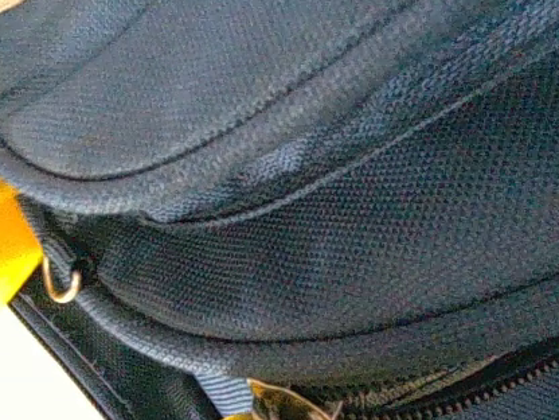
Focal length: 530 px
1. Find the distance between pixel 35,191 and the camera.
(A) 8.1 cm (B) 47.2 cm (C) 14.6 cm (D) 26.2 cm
A
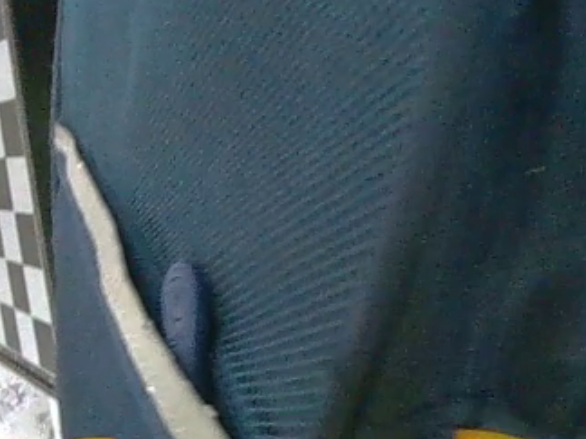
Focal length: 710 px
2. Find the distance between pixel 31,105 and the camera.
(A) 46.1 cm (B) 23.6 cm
A
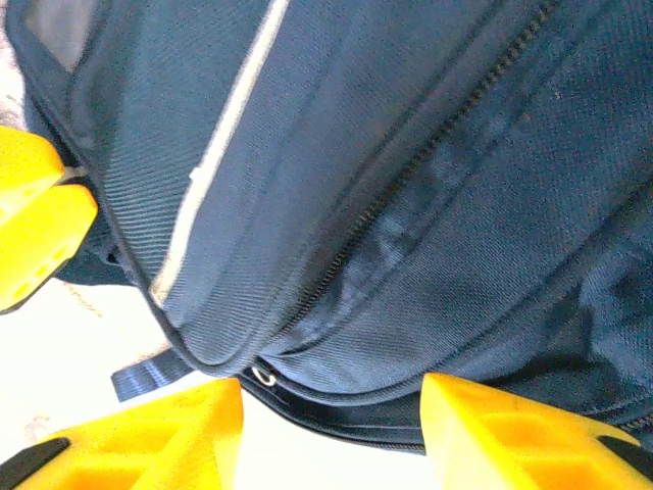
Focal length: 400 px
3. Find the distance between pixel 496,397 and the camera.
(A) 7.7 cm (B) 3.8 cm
A
